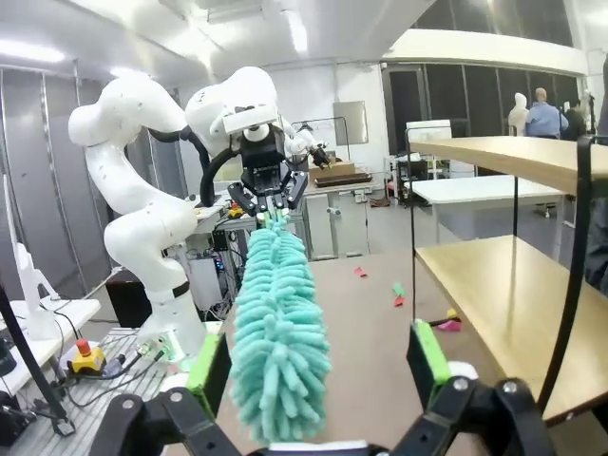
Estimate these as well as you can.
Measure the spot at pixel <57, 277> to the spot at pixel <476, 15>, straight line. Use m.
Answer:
7.20 meters
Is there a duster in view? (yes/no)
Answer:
Yes
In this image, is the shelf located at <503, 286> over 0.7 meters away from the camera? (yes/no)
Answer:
No
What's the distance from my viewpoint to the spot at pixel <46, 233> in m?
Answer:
2.93 meters
